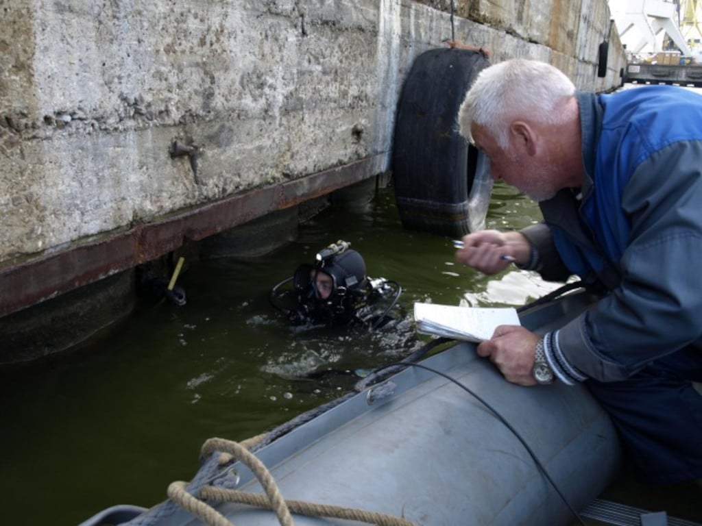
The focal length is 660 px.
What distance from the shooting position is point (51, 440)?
2.79 meters

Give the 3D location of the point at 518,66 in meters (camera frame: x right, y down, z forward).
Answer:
(0.53, -0.62, 2.10)

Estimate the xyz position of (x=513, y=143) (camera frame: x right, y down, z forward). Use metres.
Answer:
(0.53, -0.39, 2.14)

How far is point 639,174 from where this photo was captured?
1868mm

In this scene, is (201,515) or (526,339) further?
(526,339)

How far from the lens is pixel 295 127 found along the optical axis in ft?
14.0

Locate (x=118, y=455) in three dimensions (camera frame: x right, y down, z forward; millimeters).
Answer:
(-959, 797, 2729)

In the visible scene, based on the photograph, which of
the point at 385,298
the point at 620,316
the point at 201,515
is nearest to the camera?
the point at 201,515

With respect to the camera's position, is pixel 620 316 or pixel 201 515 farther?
pixel 620 316

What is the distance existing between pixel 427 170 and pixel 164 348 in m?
2.94

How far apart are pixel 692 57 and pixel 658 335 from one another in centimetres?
4473

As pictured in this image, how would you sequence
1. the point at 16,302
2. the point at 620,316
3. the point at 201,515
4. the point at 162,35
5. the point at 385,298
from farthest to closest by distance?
the point at 385,298 → the point at 162,35 → the point at 16,302 → the point at 620,316 → the point at 201,515

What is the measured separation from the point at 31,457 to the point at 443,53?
15.5 ft

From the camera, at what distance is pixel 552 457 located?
2082 millimetres

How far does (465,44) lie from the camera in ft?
22.0

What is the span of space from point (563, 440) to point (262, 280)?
9.62ft

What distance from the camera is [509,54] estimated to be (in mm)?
8656

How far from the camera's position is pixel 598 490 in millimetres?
2334

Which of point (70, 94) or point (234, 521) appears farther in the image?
point (70, 94)

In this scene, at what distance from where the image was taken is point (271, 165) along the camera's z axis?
4070 mm

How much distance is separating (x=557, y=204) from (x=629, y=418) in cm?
81

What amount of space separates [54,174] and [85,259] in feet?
1.25

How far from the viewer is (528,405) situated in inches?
84.0
